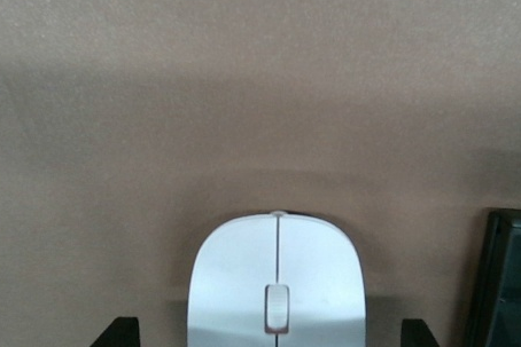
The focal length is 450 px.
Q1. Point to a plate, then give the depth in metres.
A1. I can't see the plate here.

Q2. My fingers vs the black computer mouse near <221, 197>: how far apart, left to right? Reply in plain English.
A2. I can't see the black computer mouse here.

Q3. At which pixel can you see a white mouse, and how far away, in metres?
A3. <278, 333>, 0.133 m

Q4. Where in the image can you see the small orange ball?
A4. No small orange ball in view, so I can't say.

